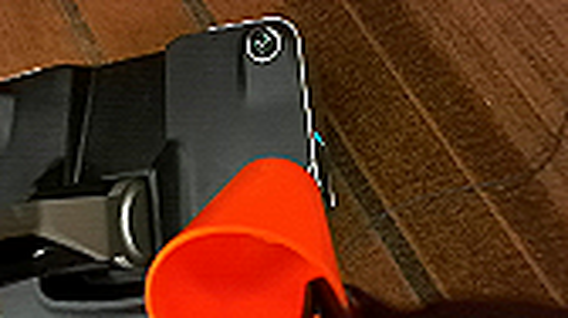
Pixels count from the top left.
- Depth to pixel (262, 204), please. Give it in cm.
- 13.8 centimetres
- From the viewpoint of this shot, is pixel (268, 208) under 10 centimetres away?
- no
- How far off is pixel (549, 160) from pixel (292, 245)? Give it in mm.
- 766 millimetres
